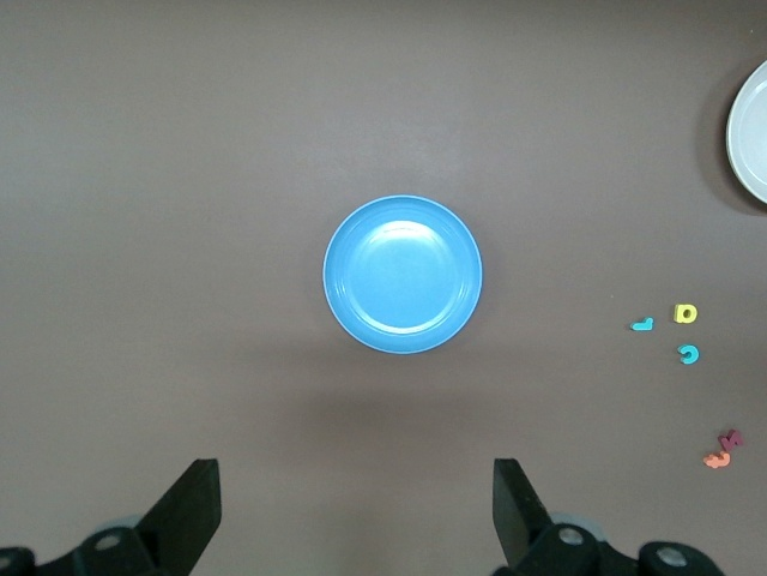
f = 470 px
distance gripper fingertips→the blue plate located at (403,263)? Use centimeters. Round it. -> 44cm in a straight line.
